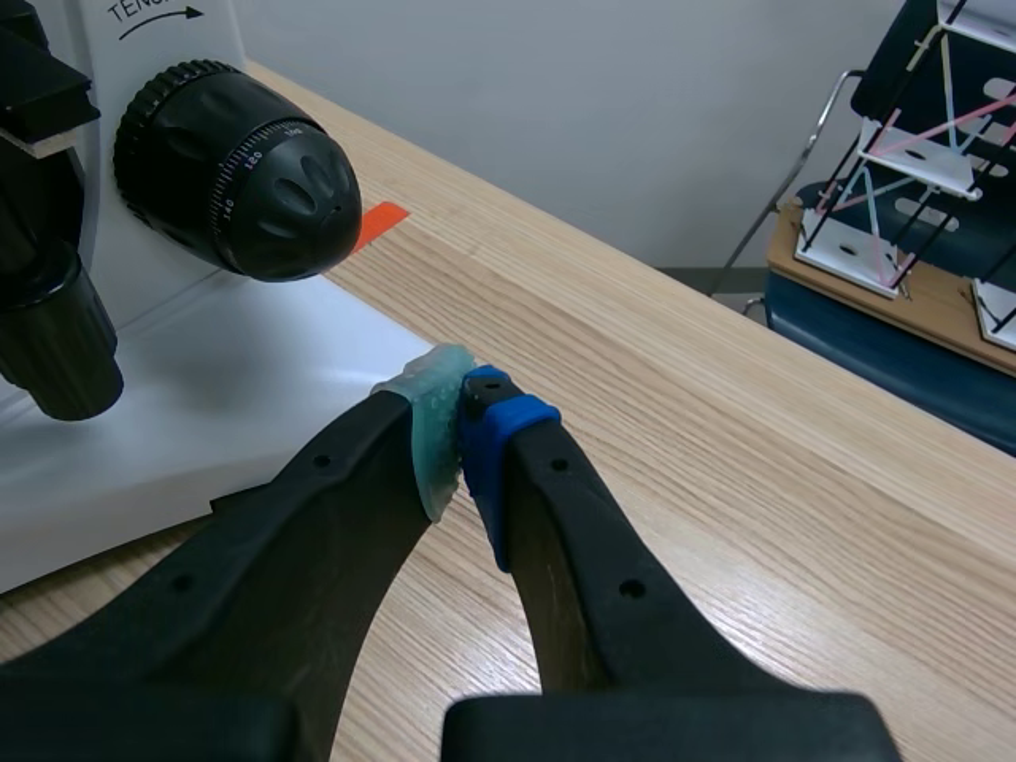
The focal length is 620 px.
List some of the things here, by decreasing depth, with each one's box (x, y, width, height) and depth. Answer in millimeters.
brown wooden board: [768, 205, 248, 171]; 902 mm
dark blue chair: [765, 273, 251, 183]; 842 mm
orange tape: [352, 202, 58, 50]; 386 mm
white microscope: [0, 0, 427, 592]; 221 mm

